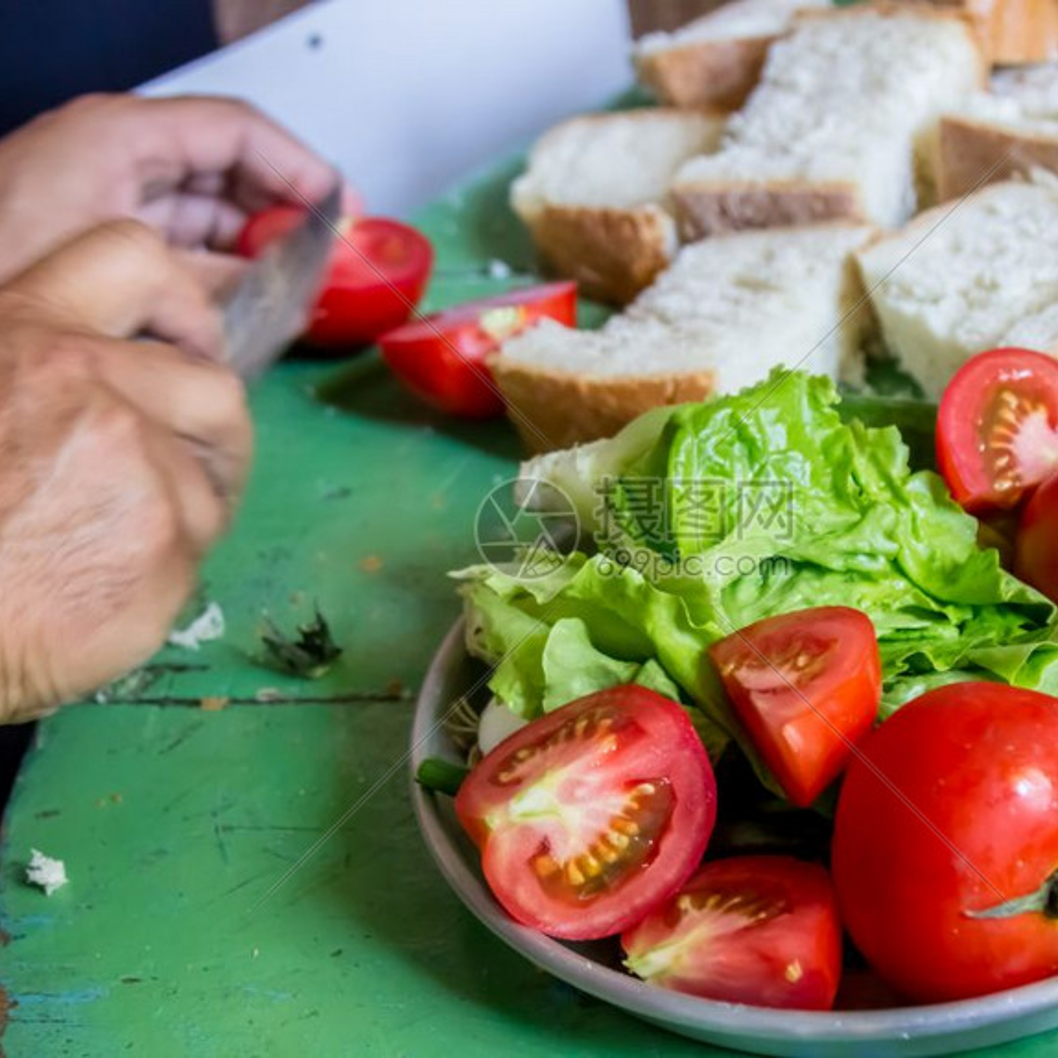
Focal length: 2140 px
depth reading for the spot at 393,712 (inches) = 23.4
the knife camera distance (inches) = 26.4
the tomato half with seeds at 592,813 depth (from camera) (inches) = 18.7
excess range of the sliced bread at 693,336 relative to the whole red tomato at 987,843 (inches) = 10.2
